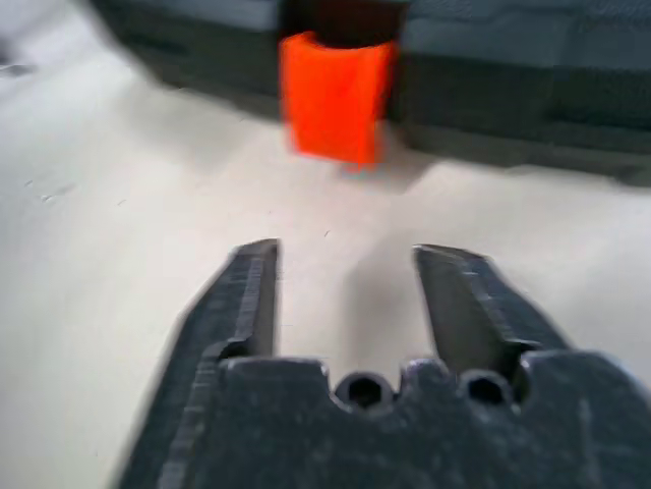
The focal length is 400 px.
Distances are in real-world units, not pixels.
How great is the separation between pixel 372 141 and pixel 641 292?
9.1cm

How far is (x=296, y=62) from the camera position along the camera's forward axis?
0.118 meters

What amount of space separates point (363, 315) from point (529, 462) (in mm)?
81

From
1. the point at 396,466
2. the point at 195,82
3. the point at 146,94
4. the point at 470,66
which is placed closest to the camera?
the point at 396,466

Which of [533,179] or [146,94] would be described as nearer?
[533,179]

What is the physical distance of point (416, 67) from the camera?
0.113 m

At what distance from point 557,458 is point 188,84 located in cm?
17.8

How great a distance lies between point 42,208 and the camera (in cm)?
18.8

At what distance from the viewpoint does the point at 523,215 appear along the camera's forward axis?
132 mm

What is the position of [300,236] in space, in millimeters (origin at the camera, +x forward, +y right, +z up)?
(149, -7, 2)

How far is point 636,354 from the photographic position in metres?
0.108

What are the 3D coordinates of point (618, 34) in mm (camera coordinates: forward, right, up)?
(97, 74, 51)

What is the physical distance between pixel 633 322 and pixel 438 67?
0.091 metres

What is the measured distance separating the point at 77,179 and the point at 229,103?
3.28 inches

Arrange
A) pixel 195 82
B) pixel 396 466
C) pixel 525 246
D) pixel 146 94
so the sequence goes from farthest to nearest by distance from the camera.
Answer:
pixel 146 94 → pixel 195 82 → pixel 525 246 → pixel 396 466

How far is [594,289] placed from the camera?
117 millimetres

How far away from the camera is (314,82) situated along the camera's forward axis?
118 mm

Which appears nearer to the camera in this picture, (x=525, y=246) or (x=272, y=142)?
(x=525, y=246)

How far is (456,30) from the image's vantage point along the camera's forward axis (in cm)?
10.5

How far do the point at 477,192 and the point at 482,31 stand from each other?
53 millimetres

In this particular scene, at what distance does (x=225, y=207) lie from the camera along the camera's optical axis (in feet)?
0.540

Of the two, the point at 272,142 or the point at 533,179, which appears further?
the point at 272,142

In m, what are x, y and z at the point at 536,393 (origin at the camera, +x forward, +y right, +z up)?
(0.059, 0.033, -0.023)
